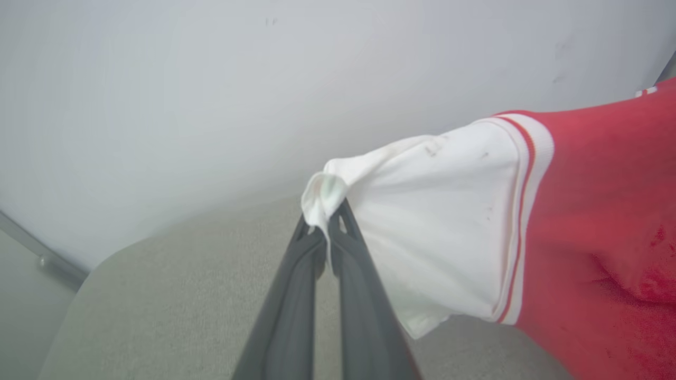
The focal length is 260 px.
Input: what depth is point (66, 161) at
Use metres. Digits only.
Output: 0.483
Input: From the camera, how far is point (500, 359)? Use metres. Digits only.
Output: 0.240
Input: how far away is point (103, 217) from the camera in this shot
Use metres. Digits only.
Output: 0.575
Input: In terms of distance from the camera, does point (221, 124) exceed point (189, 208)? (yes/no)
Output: no
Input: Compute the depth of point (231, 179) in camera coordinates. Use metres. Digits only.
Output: 0.592
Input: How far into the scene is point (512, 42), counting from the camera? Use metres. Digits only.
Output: 0.554
